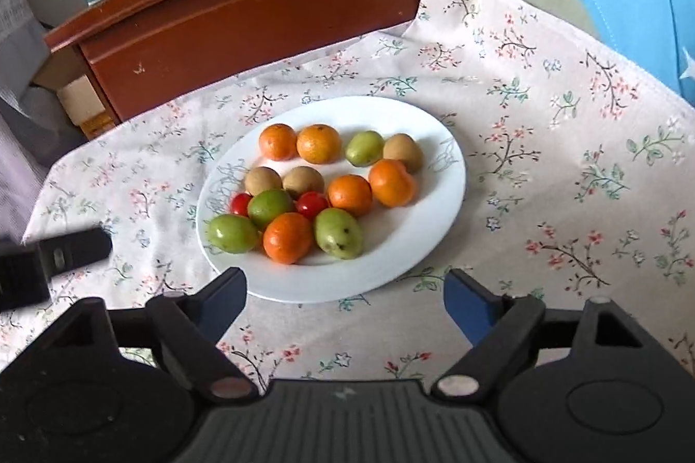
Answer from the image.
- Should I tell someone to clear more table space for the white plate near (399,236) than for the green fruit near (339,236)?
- Yes.
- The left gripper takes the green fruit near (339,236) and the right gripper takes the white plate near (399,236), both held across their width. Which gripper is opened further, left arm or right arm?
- Right arm.
